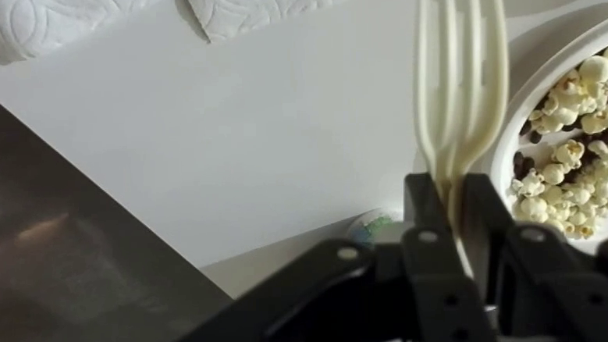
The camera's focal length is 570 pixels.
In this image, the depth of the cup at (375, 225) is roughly 16.2 in.
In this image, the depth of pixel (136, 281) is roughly 64.2 in.
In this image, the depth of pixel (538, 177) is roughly 14.8 in.
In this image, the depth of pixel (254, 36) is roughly 12.1 in.
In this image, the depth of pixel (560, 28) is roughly 12.5 in.
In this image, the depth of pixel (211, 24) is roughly 11.8 in.
